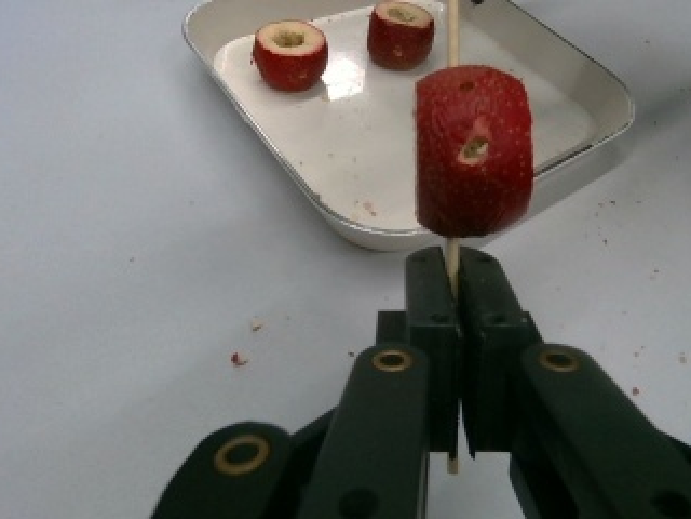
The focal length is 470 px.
object width the cored red fruit located at x=473, y=122 ... 2 cm.
the tray distance from viewpoint ... 19 cm.
camera depth of the cored red fruit located at x=473, y=122 ... 7 cm.
the cored red fruit located at x=473, y=122 length ... 3 cm.
